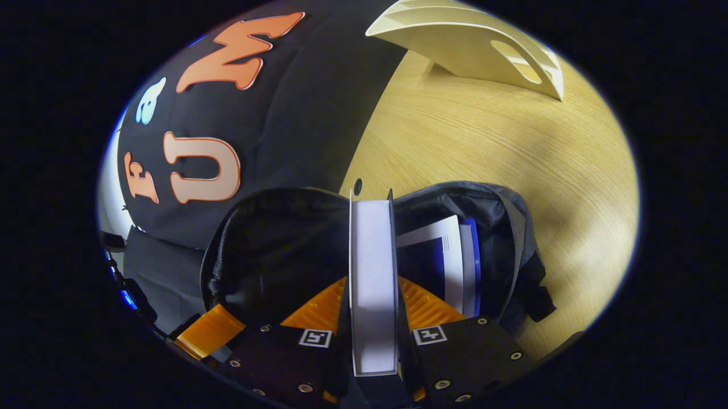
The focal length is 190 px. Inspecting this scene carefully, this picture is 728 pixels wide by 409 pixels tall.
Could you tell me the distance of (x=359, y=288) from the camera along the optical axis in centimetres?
11.7

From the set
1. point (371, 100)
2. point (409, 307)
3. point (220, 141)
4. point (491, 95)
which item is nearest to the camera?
point (409, 307)

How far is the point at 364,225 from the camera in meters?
0.138

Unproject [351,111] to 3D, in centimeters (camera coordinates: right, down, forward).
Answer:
(-4.5, -34.9, 49.3)

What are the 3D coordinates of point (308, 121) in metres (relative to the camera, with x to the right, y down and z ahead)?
(-0.172, -0.296, 0.467)

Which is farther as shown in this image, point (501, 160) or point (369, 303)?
point (501, 160)

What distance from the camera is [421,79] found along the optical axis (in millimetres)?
301

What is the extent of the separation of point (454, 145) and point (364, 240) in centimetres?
22.2

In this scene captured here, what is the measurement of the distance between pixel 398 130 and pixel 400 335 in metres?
0.425

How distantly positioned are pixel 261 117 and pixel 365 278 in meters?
0.534

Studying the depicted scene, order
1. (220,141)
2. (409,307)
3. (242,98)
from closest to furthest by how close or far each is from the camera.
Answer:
(409,307) < (242,98) < (220,141)

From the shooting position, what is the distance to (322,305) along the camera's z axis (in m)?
0.100

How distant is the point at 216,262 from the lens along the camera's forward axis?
4.46 inches

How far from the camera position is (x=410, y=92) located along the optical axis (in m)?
0.344

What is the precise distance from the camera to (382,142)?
0.452m

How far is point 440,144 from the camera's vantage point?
26.8cm

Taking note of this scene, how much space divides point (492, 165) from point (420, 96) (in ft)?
0.835

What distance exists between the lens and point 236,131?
1.258 ft

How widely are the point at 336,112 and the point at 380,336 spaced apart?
58.7 centimetres

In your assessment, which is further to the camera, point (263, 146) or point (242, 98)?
point (263, 146)

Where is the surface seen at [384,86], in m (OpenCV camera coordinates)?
(0.057, -0.447, 0.454)

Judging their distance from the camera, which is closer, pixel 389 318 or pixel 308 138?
pixel 389 318

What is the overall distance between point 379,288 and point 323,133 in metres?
0.539
